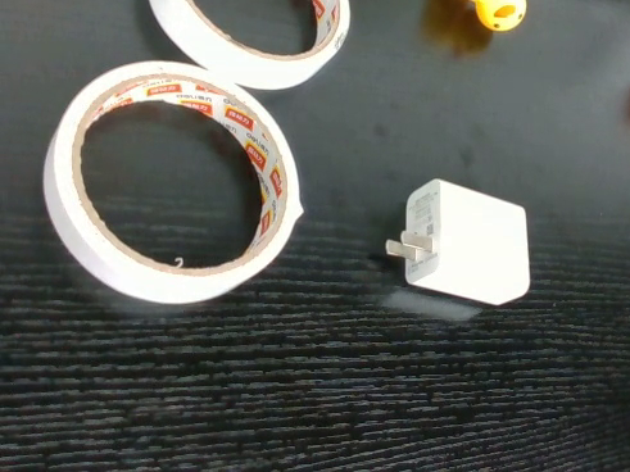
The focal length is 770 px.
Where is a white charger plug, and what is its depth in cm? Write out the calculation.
Location: (465, 243)
Opposite edges: (405, 225), (528, 266)
Span in the image = sqrt((528 - 405)^2 + (266 - 225)^2) = 130 px
True span ≈ 6.2 cm
Depth = focal length * true span / span in the image = 770 * 6.2 / 130 = 36.7 cm
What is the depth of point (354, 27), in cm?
41.3
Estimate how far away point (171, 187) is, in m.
0.315
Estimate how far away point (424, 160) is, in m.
0.403
